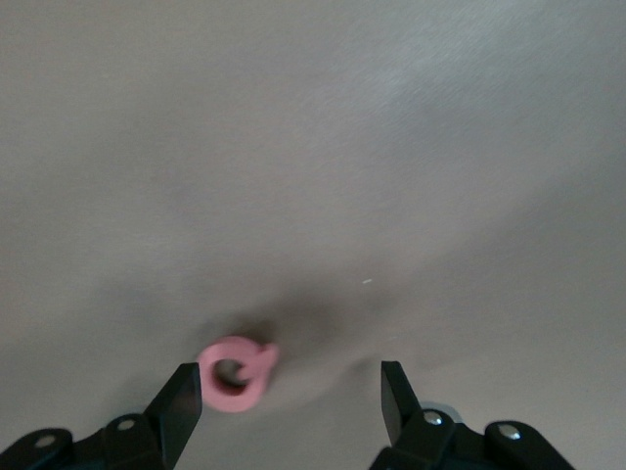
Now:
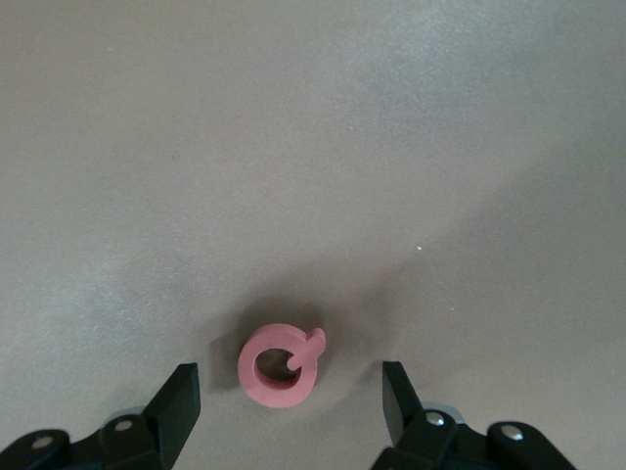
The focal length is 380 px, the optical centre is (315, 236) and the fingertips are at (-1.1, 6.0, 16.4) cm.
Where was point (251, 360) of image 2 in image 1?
[207, 368]
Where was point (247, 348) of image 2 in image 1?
[205, 356]
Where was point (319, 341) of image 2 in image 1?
[269, 355]
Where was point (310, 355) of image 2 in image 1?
[261, 367]
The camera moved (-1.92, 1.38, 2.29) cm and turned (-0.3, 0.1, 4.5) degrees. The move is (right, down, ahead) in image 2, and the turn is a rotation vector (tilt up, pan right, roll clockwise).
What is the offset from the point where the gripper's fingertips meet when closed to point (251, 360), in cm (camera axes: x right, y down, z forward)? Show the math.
Match in image 1: (207, 368)
Lens distortion: small
With the camera's turn undone = (207, 368) rotated by (0.3, -0.1, -4.5) degrees = (217, 374)
Shift in x = 217 - 251 = -34 px
Pixels from centre = 217 - 315 = -98 px
Depth = (focal length × move right - pixels from centre × move ahead) / shift = (380 × (-1.92) - (-98) × 2.29) / (-34) = (-729.6 - (-224.42)) / (-34) = -505.18 / (-34) = 14.9 cm
Right of the camera = (x - centre x) × depth / focal length = (251 - 315) × 14.9 / 380 = -2.5 cm
Down from the camera = (y - centre y) × depth / focal length = (360 - 236) × 14.9 / 380 = 4.9 cm
From the fingertips = (right, down, depth) - fingertips = (-2.5, 4.9, 14.9) - (-1.1, 6.0, 16.4) = (-1.4, -1.1, -1.5) cm
If I closed now, would that point be between the fingertips? maybe
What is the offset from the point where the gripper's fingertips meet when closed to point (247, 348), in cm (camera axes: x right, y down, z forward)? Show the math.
Match in image 1: (205, 356)
Lens distortion: small
With the camera's turn undone = (205, 356) rotated by (0.3, -0.1, -4.5) degrees = (214, 362)
Shift in x = 214 - 247 = -33 px
Pixels from centre = 214 - 315 = -101 px
Depth = (focal length × move right - pixels from centre × move ahead) / shift = (380 × (-1.92) - (-101) × 2.29) / (-33) = (-729.6 - (-231.29)) / (-33) = -498.31 / (-33) = 15.1 cm
Right of the camera = (x - centre x) × depth / focal length = (247 - 315) × 15.1 / 380 = -2.7 cm
Down from the camera = (y - centre y) × depth / focal length = (348 - 236) × 15.1 / 380 = 4.5 cm
From the fingertips = (right, down, depth) - fingertips = (-2.7, 4.5, 15.1) - (-1.1, 6.0, 16.4) = (-1.6, -1.5, -1.3) cm
If I closed now, would that point be between the fingertips? maybe
